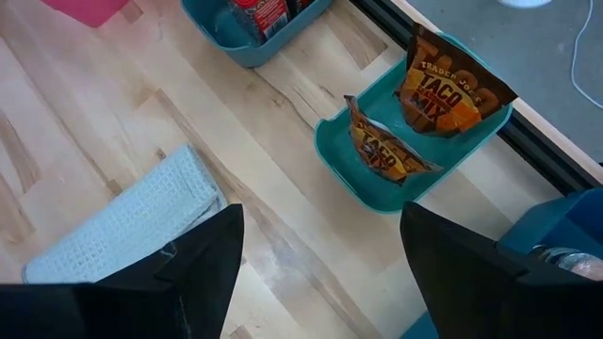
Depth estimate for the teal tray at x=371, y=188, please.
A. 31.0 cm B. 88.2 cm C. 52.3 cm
A
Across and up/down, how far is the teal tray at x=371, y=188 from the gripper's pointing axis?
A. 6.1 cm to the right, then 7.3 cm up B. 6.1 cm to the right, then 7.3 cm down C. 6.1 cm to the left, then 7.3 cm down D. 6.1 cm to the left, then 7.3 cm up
B
